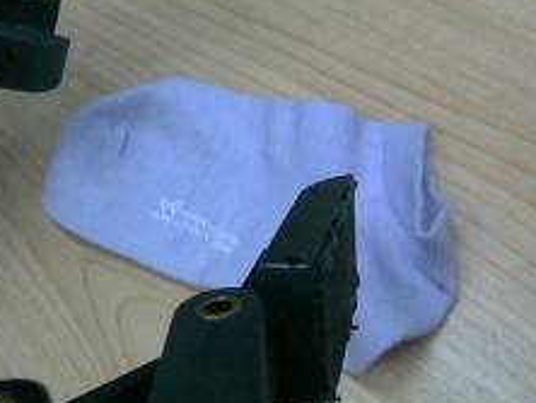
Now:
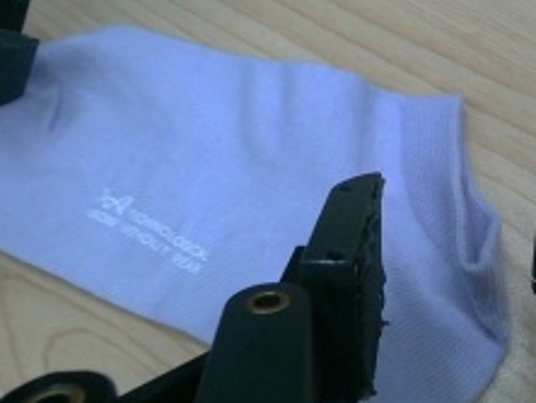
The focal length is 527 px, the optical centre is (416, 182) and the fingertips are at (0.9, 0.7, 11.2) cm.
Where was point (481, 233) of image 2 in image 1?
[434, 214]
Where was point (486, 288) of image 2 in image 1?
[435, 250]
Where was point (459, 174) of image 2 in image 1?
[421, 177]
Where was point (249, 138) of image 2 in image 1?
[270, 157]
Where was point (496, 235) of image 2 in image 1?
[445, 216]
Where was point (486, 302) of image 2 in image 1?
[436, 262]
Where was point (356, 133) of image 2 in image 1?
[348, 151]
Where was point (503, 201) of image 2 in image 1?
[457, 197]
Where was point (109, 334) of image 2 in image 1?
[164, 298]
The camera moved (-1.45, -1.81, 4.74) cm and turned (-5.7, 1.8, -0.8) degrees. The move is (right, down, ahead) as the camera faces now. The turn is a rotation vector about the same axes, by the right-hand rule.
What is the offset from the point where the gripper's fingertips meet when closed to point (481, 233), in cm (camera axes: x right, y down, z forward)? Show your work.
In image 1: (434, 214)
Lens distortion: small
Corrected for the turn = (434, 214) rotated by (5.7, -1.8, 0.8) degrees = (417, 162)
Disparity in y = 162 − 233 = -71 px
Pixels from centre = 162 − 182 = -20 px
Depth = (focal length × move down − pixels from centre × move ahead) ÷ disparity = (527 × (-1.81) − (-20) × 4.74) ÷ (-71) = (-953.87 − (-94.8)) ÷ (-71) = -859.07 ÷ (-71) = 12.1 cm
Right of the camera = (x − centre x) × depth ÷ focal length = (481 − 416) × 12.1 ÷ 527 = 1.5 cm
Down from the camera = (y − centre y) × depth ÷ focal length = (233 − 182) × 12.1 ÷ 527 = 1.2 cm
Offset = (right, down, depth) − fingertips = (1.5, 1.2, 12.1) − (0.9, 0.7, 11.2) = (0.6, 0.5, 0.9) cm
Between the fingers? maybe
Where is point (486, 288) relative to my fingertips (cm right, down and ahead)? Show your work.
In image 1: (435, 250)
Lens distortion: small
Corrected for the turn = (435, 250) rotated by (5.7, -1.8, 0.8) degrees = (418, 197)
Disparity in y = 197 − 288 = -91 px
Pixels from centre = 197 − 182 = 15 px
Depth = (focal length × move down − pixels from centre × move ahead) ÷ disparity = (527 × (-1.81) − 15 × 4.74) ÷ (-91) = (-953.87 − 71.1) ÷ (-91) = -1024.97 ÷ (-91) = 11.3 cm
Right of the camera = (x − centre x) × depth ÷ focal length = (486 − 416) × 11.3 ÷ 527 = 1.5 cm
Down from the camera = (y − centre y) × depth ÷ focal length = (288 − 182) × 11.3 ÷ 527 = 2.3 cm
Offset = (right, down, depth) − fingertips = (1.5, 2.3, 11.3) − (0.9, 0.7, 11.2) = (0.6, 1.6, 0.1) cm
Between the fingers? maybe
